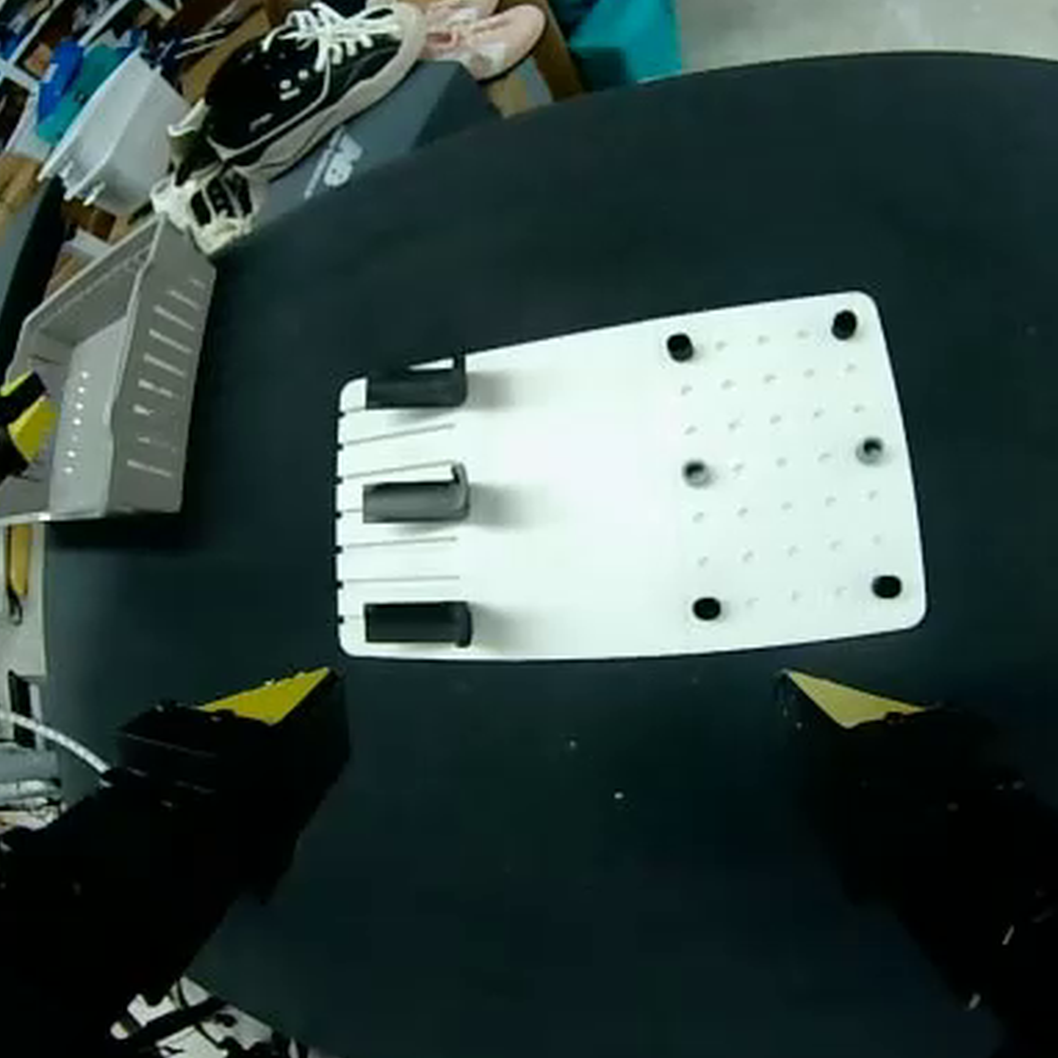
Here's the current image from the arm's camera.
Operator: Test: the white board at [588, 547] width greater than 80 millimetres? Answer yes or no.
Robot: yes
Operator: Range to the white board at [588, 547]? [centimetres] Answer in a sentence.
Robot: Measured from the camera, the white board at [588, 547] is 27.0 centimetres away.
